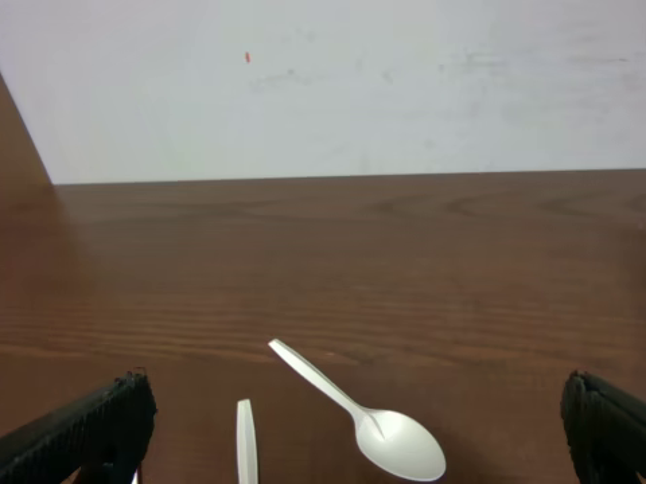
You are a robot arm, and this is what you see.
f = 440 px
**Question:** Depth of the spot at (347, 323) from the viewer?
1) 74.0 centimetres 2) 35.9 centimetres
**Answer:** 2

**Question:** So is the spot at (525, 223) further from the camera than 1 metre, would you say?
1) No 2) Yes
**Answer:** 1

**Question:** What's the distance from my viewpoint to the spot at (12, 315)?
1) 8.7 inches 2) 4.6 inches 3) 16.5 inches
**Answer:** 3

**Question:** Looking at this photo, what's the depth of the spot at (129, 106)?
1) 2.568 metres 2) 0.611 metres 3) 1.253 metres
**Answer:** 2

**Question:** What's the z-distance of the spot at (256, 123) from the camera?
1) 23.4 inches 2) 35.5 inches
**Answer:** 1

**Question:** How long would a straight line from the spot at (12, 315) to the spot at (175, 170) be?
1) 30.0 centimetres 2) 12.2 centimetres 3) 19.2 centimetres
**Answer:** 1

